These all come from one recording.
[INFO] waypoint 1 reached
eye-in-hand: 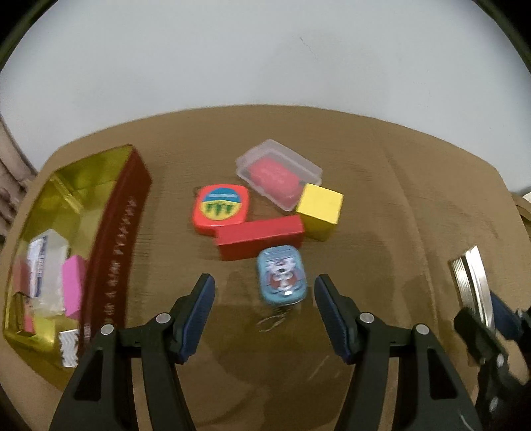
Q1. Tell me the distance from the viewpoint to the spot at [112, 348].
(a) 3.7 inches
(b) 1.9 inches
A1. b

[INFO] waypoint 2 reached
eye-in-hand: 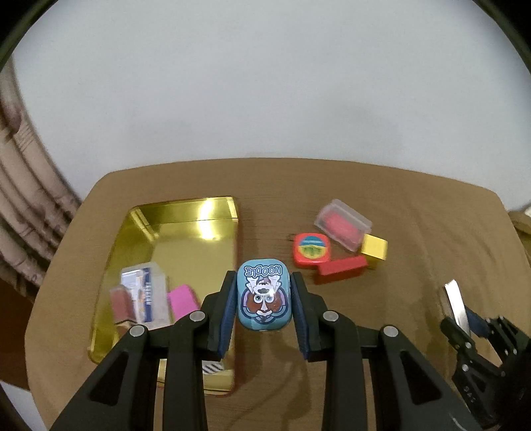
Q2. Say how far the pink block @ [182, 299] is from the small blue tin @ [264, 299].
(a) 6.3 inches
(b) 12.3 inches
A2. a

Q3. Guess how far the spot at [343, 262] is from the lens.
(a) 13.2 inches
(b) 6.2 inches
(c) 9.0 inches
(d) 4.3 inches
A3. c

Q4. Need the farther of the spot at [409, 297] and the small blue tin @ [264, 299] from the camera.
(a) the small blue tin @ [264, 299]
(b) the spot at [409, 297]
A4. b

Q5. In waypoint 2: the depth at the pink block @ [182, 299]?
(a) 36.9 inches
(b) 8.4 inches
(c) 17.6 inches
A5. b

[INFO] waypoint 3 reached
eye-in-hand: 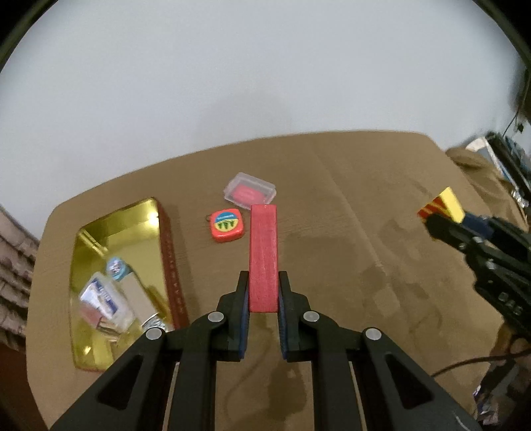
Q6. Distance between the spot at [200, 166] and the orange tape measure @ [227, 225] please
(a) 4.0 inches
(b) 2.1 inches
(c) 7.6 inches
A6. c

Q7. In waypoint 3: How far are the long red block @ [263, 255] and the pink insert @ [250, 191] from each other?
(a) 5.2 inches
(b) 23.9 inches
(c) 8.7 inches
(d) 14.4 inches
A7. c

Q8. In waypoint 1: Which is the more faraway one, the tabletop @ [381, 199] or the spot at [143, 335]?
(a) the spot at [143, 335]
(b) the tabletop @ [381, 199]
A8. b

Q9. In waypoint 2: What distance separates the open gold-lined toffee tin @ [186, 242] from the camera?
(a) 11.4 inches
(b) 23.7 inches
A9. a

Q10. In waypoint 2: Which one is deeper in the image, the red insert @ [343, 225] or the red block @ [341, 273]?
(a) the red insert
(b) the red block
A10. a

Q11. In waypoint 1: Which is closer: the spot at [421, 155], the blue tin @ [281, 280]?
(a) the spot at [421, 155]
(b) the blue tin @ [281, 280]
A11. b

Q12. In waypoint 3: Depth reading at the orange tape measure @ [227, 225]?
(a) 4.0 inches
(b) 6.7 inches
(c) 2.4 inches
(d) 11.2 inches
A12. d

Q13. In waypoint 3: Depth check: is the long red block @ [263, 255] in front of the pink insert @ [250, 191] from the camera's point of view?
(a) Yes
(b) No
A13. a

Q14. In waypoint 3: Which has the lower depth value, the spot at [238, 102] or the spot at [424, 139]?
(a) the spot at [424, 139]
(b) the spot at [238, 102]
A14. b

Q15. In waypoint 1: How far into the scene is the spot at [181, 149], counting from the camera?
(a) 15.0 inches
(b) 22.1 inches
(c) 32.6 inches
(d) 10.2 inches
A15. d

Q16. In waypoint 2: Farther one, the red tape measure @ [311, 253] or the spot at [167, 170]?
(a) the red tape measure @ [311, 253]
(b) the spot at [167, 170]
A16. b

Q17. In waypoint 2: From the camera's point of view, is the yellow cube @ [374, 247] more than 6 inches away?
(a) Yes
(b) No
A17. a

